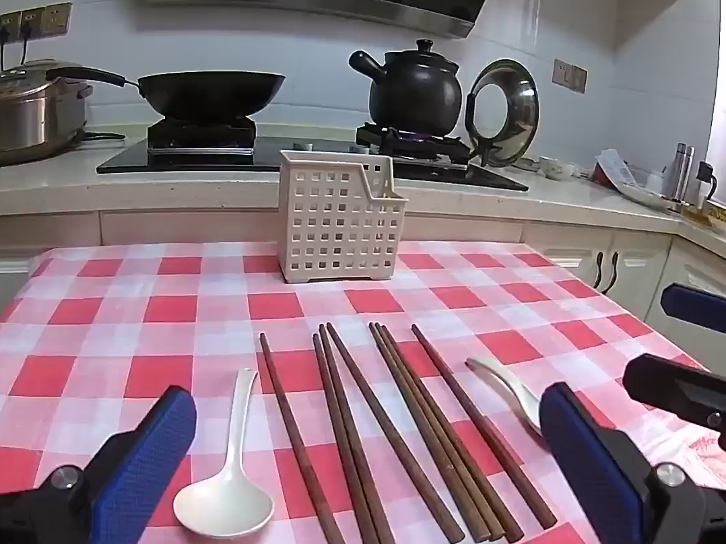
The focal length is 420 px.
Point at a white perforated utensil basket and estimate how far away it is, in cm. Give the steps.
Location: (336, 220)
Edges: (278, 216), (404, 218)
Apparent size = √((404 − 278)² + (218 − 216)²) = 126 px
Physical size ≈ 15.1 cm
Depth = focal length × physical size ÷ apparent size = 420 × 15.1 ÷ 126 = 50.3 cm
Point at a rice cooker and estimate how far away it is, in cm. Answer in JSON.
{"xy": [26, 112], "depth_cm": 56.8}
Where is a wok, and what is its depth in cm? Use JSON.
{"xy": [208, 89], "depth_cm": 65.1}
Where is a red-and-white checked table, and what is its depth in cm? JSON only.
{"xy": [100, 355], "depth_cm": 31.1}
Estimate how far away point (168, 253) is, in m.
0.53
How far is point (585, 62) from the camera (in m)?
1.29
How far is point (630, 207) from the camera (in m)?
0.94
